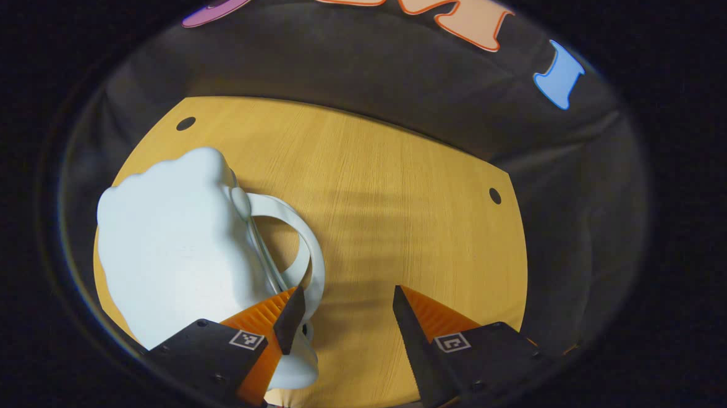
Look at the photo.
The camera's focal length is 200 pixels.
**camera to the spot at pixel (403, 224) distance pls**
42.3 cm.

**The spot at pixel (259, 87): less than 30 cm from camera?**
No.

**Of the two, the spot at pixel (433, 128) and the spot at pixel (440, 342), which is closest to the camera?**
The spot at pixel (440, 342).

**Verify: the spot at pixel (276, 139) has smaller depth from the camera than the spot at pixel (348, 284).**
No.

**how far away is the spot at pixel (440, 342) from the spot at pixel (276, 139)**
49.9 cm.

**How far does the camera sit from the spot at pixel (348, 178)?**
43.2 cm.

